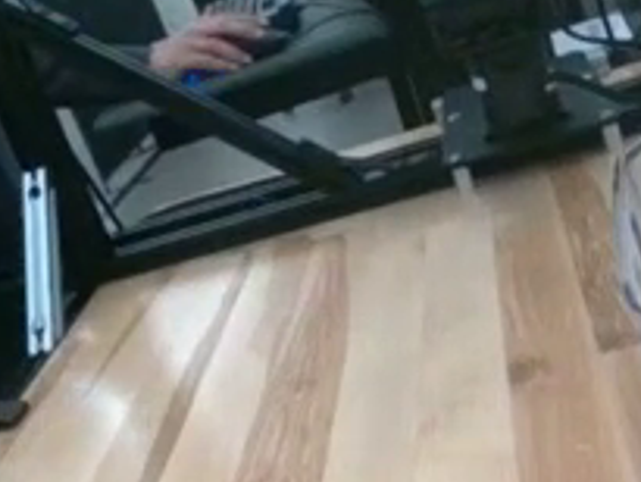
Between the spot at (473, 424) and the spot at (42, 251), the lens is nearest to the spot at (473, 424).
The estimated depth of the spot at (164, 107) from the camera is 0.767 m.
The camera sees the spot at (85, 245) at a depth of 0.828 m.
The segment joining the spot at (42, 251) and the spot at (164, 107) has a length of 0.145 m.
